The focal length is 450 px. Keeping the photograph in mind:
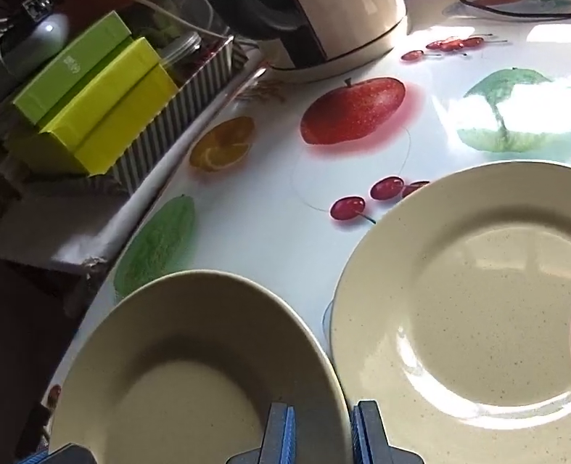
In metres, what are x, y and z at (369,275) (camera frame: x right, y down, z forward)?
(0.037, 0.019, 0.193)

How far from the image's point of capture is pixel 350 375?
6.44 inches

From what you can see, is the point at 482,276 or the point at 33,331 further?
the point at 33,331

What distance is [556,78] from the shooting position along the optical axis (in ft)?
0.80

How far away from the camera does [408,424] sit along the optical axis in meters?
0.14

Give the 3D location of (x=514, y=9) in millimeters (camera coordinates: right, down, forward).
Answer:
(196, -207, 325)

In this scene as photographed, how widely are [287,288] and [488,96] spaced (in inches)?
7.00

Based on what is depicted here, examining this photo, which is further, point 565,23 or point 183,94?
point 183,94

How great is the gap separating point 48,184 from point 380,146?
1.473ft

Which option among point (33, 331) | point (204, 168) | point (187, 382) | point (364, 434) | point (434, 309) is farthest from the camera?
point (33, 331)

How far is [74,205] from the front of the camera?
49.8 centimetres

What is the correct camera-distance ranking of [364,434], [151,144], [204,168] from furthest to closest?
[151,144], [204,168], [364,434]

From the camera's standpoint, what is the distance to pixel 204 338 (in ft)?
0.51

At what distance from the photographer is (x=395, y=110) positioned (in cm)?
29.2

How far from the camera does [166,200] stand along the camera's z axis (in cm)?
36.6

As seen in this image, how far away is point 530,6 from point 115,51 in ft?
1.36

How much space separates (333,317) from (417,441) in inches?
2.56

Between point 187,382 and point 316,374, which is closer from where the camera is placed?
point 316,374

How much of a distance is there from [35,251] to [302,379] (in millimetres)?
488

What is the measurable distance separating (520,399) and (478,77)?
0.23 meters

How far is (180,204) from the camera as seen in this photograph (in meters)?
0.34

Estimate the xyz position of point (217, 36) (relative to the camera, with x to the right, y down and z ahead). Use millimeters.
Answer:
(-88, -249, 524)

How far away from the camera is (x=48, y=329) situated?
965mm
